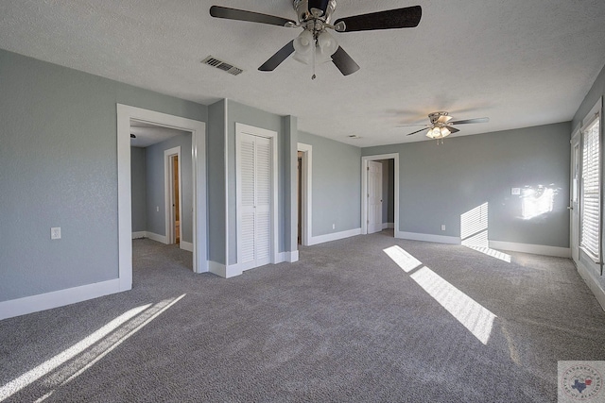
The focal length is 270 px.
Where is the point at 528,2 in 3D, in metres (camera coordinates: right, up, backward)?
(1.54, 1.36, -1.84)

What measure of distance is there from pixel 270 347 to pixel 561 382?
190 centimetres

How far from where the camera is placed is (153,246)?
5.82 metres

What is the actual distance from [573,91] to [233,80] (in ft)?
14.0

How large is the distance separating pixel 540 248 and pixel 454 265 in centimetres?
228

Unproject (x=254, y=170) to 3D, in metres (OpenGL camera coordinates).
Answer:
(-0.76, 0.49, -4.27)

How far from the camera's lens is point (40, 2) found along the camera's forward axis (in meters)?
1.86

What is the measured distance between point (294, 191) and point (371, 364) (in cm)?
313

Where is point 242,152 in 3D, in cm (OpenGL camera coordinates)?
(-91, 74, -407)

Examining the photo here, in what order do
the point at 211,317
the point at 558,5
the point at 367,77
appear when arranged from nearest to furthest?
the point at 558,5 < the point at 211,317 < the point at 367,77

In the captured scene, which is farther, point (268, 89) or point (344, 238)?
point (344, 238)

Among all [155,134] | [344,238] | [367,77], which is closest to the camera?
[367,77]

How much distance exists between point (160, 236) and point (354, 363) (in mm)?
5925

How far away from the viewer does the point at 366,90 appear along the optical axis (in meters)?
3.43

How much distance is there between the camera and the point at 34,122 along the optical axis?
266 centimetres

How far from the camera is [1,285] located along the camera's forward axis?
2510mm

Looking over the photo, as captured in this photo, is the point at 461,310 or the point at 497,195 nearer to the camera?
the point at 461,310

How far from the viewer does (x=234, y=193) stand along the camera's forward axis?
3930 mm

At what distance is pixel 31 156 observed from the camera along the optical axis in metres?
2.65

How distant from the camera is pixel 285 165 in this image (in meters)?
4.64

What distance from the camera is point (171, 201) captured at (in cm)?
629

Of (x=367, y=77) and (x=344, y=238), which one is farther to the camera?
(x=344, y=238)

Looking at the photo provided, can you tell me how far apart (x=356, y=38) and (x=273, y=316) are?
103 inches
